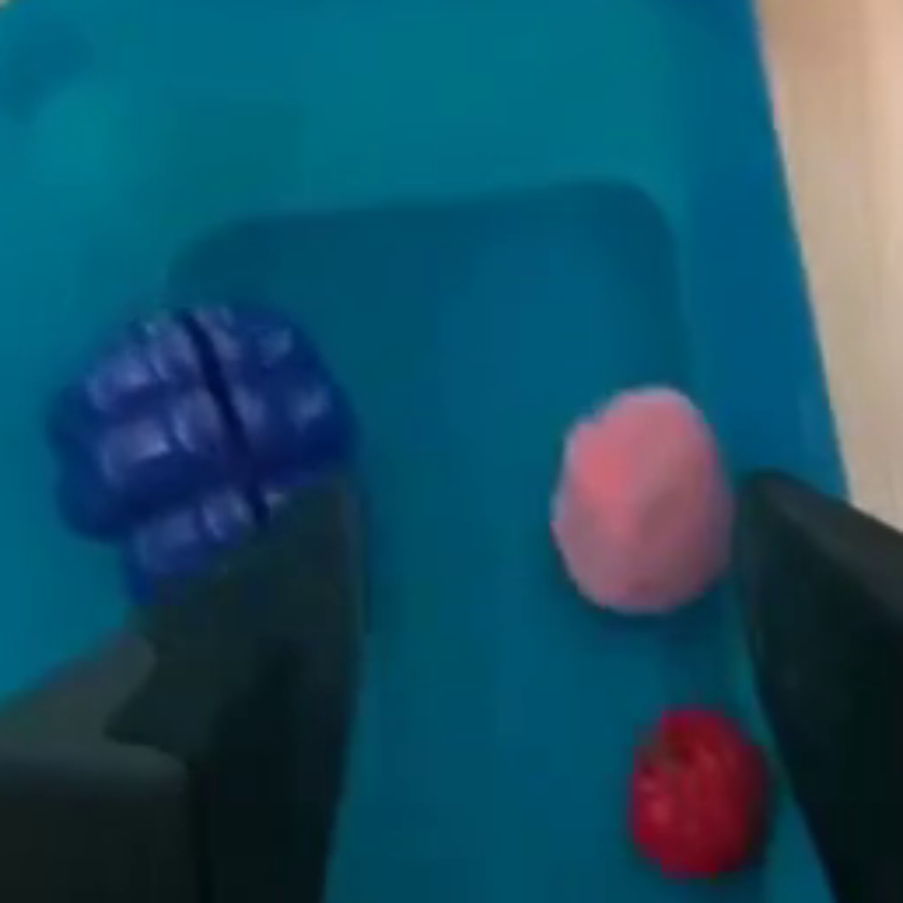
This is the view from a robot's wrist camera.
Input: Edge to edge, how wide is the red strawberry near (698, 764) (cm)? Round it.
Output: Approximately 2 centimeters
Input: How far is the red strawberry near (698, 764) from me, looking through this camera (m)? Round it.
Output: Approximately 0.17 meters
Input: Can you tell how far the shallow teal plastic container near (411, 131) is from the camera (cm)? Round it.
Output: Approximately 22 centimeters
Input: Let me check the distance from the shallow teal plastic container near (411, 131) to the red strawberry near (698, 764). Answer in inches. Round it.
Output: Approximately 5 inches
